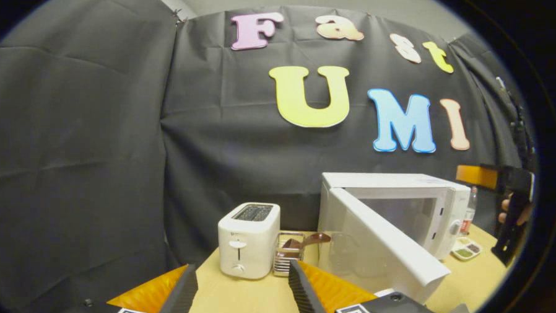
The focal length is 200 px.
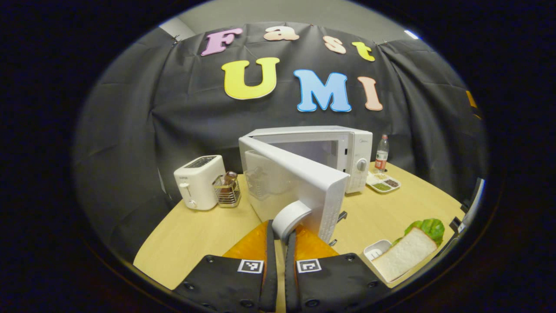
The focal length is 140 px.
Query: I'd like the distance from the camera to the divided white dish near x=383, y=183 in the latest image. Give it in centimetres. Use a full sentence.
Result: Seen from the camera, the divided white dish near x=383, y=183 in the latest image lies at a depth of 50.3 cm.
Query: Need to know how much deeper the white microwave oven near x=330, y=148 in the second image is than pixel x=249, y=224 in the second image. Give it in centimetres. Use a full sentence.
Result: Relative to the camera, the white microwave oven near x=330, y=148 in the second image is deeper than pixel x=249, y=224 in the second image by 11.2 cm.
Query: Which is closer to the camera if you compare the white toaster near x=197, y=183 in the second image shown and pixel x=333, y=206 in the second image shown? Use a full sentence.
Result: Comparing the white toaster near x=197, y=183 in the second image shown and pixel x=333, y=206 in the second image shown, the smaller distance from the camera belongs to pixel x=333, y=206 in the second image shown.
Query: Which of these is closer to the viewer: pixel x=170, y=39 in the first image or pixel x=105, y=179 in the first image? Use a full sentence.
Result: When pixel x=170, y=39 in the first image and pixel x=105, y=179 in the first image are compared by distance to the camera, the closer is pixel x=105, y=179 in the first image.
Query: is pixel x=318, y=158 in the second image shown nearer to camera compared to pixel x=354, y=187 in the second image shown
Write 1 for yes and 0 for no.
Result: 0
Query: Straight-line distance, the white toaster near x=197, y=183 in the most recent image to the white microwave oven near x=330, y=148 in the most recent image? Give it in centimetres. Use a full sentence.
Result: The straight-line distance between the white toaster near x=197, y=183 in the most recent image and the white microwave oven near x=330, y=148 in the most recent image is 49.0 cm.
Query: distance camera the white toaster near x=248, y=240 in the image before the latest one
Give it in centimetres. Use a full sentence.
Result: The white toaster near x=248, y=240 in the image before the latest one is at a depth of 40.3 cm.
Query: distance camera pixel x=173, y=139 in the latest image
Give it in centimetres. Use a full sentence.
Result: From the lens, pixel x=173, y=139 in the latest image is about 65.2 cm away.
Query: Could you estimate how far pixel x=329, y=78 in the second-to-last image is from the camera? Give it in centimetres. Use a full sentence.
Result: The camera's distance to pixel x=329, y=78 in the second-to-last image comes out to 79.0 cm.
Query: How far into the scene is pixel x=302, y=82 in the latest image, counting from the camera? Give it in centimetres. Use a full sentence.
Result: Seen from the camera, pixel x=302, y=82 in the latest image lies at a depth of 68.4 cm.
